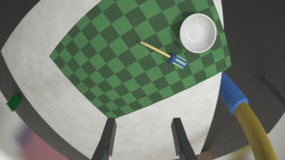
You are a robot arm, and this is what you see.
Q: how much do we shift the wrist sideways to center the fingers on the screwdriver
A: Right: 6.2 cm.
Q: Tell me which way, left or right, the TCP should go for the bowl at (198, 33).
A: Right.
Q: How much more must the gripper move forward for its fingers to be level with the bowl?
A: 17.2 cm.
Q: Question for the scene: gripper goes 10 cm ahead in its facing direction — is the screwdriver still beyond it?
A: Yes.
